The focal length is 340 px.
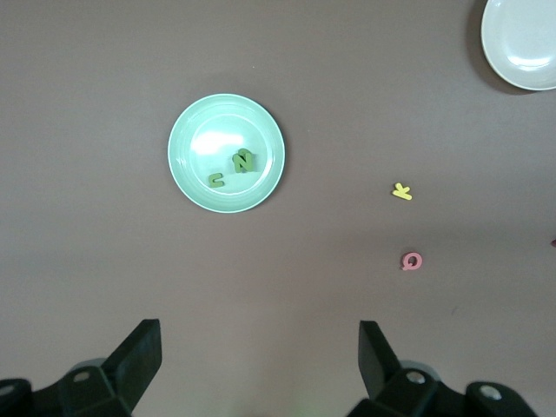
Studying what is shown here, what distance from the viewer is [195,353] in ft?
2.168

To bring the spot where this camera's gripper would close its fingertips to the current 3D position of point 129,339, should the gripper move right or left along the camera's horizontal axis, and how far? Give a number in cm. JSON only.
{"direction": "left", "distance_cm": 4.8}

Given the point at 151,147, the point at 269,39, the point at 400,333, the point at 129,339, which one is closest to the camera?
the point at 129,339

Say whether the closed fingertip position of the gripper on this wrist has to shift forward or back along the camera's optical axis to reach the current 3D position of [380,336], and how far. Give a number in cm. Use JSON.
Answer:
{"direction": "back", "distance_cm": 3.1}

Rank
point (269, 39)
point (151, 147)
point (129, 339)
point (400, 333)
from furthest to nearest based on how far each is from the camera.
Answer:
point (400, 333)
point (151, 147)
point (269, 39)
point (129, 339)

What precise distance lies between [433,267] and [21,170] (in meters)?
0.773

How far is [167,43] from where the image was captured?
0.562m

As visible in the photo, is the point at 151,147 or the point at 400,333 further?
the point at 400,333

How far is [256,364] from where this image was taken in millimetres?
660

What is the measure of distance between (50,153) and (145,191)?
0.602 ft

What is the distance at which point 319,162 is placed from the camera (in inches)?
23.12

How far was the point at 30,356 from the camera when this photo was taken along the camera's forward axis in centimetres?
67.6

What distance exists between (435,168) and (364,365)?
519mm

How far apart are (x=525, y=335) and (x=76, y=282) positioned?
0.860m

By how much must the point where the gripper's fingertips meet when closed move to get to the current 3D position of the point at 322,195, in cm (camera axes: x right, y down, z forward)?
(8.5, -9.3, 43.3)

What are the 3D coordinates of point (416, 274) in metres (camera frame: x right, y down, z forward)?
(0.249, 0.114, 0.616)

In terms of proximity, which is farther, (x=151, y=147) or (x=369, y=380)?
(x=151, y=147)

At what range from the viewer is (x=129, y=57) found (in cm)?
56.8

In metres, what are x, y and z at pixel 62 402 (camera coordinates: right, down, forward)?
(-0.061, 0.053, 0.094)

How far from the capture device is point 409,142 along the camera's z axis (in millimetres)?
576

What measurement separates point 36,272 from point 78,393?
0.690 meters

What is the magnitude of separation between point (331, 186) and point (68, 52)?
0.507 metres

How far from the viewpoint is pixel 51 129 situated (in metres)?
0.595

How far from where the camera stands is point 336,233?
608mm

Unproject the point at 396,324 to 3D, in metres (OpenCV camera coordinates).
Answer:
(0.219, 0.213, 0.635)

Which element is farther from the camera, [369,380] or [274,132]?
[274,132]

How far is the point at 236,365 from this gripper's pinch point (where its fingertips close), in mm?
558
